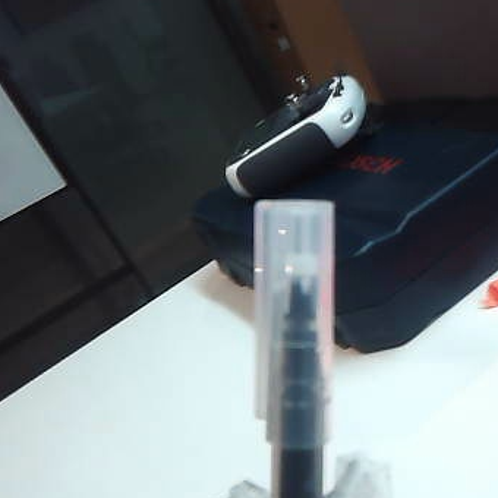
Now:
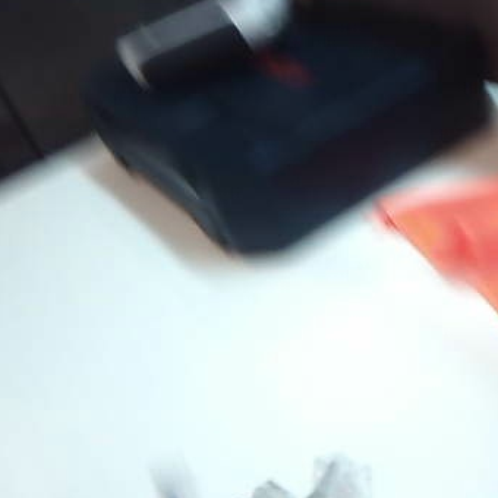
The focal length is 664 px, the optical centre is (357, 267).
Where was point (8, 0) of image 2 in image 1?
[108, 150]
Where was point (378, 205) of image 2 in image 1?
[485, 281]
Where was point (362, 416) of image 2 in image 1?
out of view
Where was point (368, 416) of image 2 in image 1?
out of view
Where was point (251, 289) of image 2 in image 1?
[369, 378]
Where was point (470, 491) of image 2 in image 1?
out of view
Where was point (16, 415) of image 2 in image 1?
out of view
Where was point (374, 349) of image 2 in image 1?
out of view
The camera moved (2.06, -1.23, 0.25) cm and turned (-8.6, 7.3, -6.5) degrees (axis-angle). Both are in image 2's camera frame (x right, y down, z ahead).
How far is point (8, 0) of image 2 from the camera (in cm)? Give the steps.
Match in image 1: (108, 150)
Lens distortion: small
Without the rotation = (108, 150) rotated by (8.6, -7.3, 6.5) degrees = (15, -3)
Parallax in x = 15 - 8 = 7 px, too small to triangulate
Depth ≈ 213.5 cm
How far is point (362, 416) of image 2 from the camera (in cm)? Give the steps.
Match in image 1: out of view, so can't triangulate
Depth ≈ 39.5 cm
